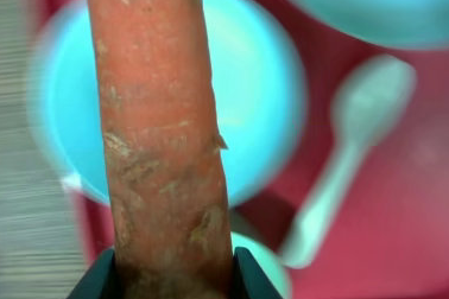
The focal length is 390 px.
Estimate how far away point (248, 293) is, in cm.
6.9
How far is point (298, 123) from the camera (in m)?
0.233
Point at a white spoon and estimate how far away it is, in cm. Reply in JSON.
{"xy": [374, 94], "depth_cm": 21.5}
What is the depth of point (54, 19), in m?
0.204
